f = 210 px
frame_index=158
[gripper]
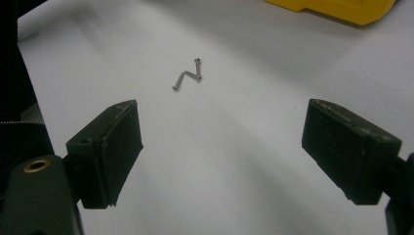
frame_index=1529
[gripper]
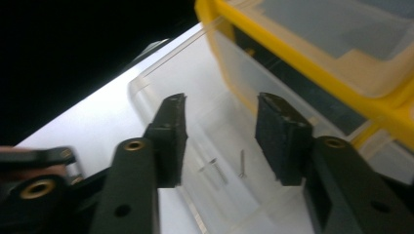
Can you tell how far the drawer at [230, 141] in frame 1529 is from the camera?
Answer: 0.225m
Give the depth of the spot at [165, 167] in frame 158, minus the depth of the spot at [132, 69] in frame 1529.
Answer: -0.145m
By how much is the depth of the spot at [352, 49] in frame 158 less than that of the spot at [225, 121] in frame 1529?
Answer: 0.050m
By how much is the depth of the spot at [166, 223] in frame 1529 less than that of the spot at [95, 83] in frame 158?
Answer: 0.056m
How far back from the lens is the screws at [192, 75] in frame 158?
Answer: 0.220m
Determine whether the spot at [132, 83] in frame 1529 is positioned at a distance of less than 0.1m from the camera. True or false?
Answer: false
